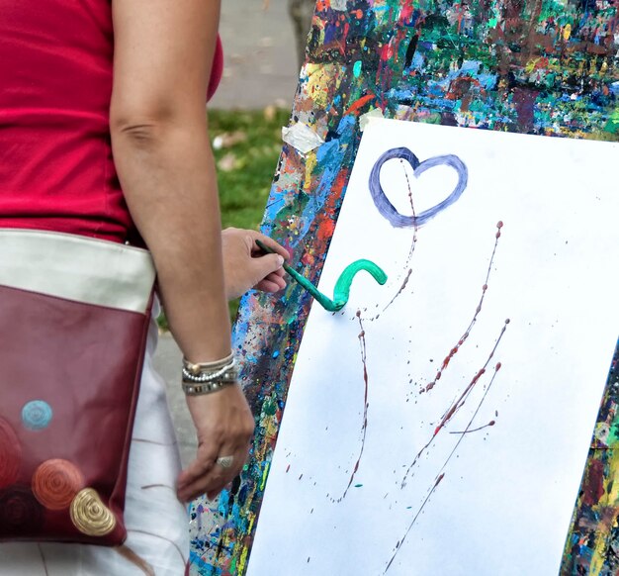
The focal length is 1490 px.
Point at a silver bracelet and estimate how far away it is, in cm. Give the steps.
Pixel: (209, 375)
Edge pixels: (182, 382), (237, 368)
Span in the image = √((237 − 182)² + (382 − 368)²) = 57 px
True span ≈ 6.4 cm
Depth = focal length × true span ÷ span in the image = 1490 × 6.4 ÷ 57 = 167.3 cm
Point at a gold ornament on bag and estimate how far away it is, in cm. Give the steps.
Pixel: (91, 514)
Edge pixels: (77, 493), (105, 534)
Span in the image = √((105 − 77)² + (534 − 493)²) = 50 px
True span ≈ 5.3 cm
Depth = focal length × true span ÷ span in the image = 1490 × 5.3 ÷ 50 = 157.9 cm
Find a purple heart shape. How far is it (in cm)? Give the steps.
Pixel: (417, 172)
Edge pixels: (372, 198), (468, 171)
Span in the image = √((468 − 372)² + (198 − 171)²) = 100 px
True span ≈ 14.7 cm
Depth = focal length × true span ÷ span in the image = 1490 × 14.7 ÷ 100 = 219.0 cm
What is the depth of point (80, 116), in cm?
163.3
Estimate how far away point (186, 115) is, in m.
1.631
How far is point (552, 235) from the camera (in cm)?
209.1
